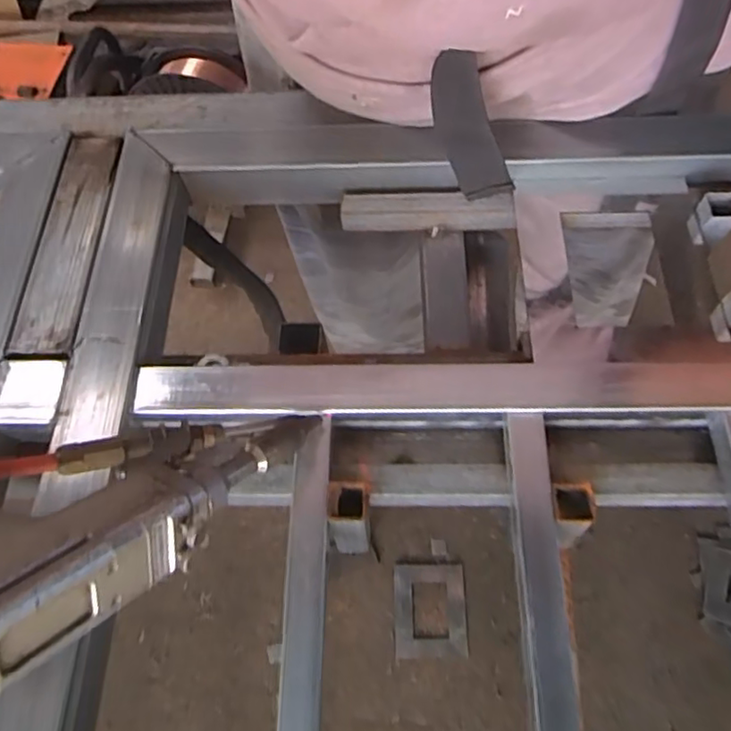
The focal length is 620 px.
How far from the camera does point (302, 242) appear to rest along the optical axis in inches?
28.53

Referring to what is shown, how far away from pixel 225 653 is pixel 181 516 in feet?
2.849

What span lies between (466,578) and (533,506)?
0.767 m

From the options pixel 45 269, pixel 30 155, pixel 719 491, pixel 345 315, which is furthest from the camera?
pixel 345 315

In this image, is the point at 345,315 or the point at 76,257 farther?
the point at 345,315

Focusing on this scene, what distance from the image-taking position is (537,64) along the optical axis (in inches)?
13.18

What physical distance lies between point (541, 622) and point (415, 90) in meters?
0.289

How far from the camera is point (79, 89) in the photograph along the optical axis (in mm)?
1085

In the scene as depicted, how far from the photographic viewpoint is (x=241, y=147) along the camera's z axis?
46.6 cm

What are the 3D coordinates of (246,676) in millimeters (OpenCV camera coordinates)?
(-189, 493, 987)

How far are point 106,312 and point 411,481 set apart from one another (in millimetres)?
212

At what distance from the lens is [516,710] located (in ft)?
3.107

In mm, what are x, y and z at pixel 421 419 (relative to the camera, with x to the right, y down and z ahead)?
(33, 32, 365)

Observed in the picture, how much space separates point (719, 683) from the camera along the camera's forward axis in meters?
0.951

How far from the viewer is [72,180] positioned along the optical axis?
16.99 inches

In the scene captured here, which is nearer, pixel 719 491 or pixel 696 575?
pixel 719 491

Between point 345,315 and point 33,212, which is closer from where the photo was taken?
point 33,212

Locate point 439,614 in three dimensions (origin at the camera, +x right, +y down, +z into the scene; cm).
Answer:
(12.0, 40.6, 101.7)

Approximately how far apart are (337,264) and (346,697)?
67.7cm

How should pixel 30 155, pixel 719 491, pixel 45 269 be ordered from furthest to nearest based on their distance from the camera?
pixel 30 155 → pixel 45 269 → pixel 719 491

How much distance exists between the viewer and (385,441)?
37.8 cm

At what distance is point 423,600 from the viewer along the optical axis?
40.35 inches

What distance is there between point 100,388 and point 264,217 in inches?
40.49
